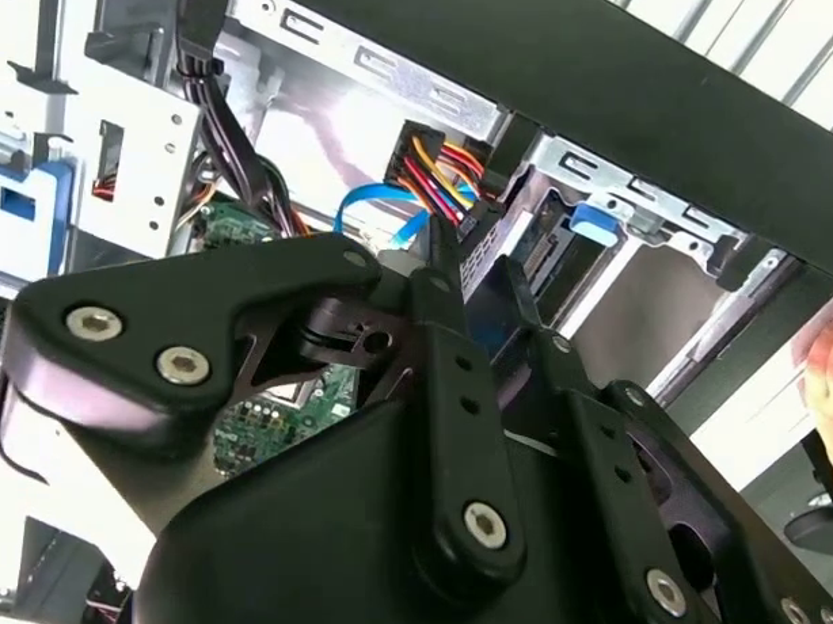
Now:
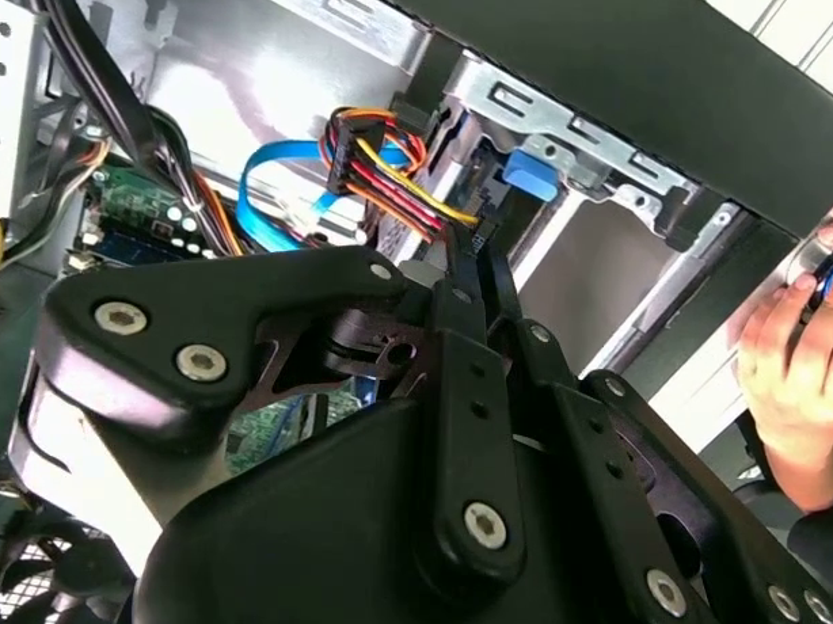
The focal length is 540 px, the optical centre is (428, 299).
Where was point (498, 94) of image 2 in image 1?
[568, 161]
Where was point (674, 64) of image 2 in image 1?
[723, 135]
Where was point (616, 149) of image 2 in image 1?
[671, 205]
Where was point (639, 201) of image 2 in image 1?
[693, 245]
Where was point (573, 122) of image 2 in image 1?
[632, 183]
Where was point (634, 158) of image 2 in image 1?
[687, 211]
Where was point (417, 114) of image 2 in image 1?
[498, 178]
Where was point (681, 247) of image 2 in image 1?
[732, 287]
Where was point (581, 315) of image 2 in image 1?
[639, 341]
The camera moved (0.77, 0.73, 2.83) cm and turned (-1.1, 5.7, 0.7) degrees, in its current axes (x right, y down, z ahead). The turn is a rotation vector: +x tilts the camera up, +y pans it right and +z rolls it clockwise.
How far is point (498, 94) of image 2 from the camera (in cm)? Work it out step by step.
In image 1: (568, 161)
Lens distortion: small
Without the rotation = (568, 161) rotated by (1.1, -5.7, -0.7) degrees = (511, 151)
Disparity in y = 151 - 94 = 57 px
Pixels from centre = 151 - 299 = -148 px
Depth = (focal length × move down - pixels from centre × move ahead) / disparity = (540 × 0.73 - (-148) × 2.83) / 57 = (394.2 - (-418.84)) / 57 = 813.04 / 57 = 14.3 cm
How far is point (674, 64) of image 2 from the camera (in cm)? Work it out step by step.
In image 1: (723, 135)
Lens distortion: small
Without the rotation = (723, 135) rotated by (1.1, -5.7, -0.7) degrees = (656, 128)
Disparity in y = 128 - 64 = 64 px
Pixels from centre = 128 - 299 = -171 px
Depth = (focal length × move down - pixels from centre × move ahead) / disparity = (540 × 0.73 - (-171) × 2.83) / 64 = (394.2 - (-483.93)) / 64 = 878.13 / 64 = 13.7 cm
